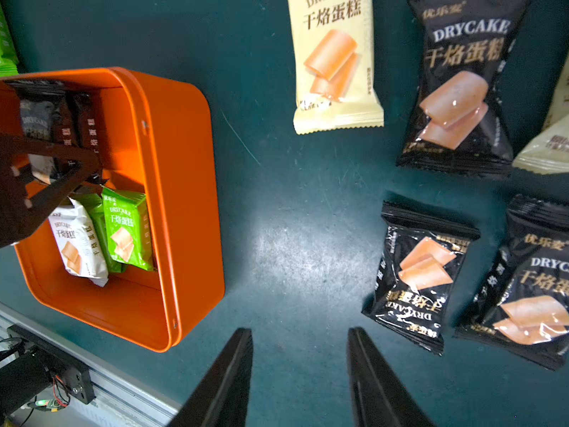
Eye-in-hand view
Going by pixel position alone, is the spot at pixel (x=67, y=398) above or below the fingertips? below
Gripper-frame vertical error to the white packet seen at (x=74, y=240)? down 3.8 cm
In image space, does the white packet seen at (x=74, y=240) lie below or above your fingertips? above
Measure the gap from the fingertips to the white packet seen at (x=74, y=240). about 25.2 cm
